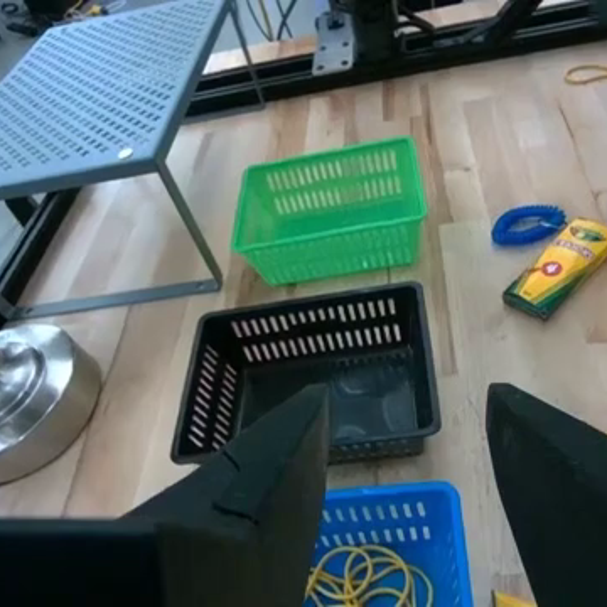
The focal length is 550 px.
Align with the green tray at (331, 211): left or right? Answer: left
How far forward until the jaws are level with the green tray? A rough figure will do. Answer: 0.41 metres
